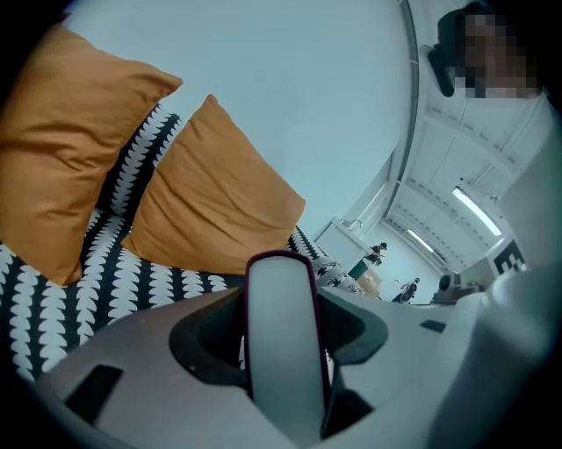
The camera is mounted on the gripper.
Pixel [339, 323] and pixel [401, 210]: distance in metres? Number only.
5.545
Pixel [262, 115] and pixel [197, 203]: distance in metres? Number only.
0.402
Pixel [331, 231] and pixel [334, 242]: distance in metres? Number only.
0.125
In this image, is pixel [334, 242] over 0.9 metres away from the camera?
yes
What's the camera depth reading for pixel [262, 115] in metres? Number only.
0.398
How far into the scene is pixel [197, 203], counting from the camera in metres? Number only.
0.237
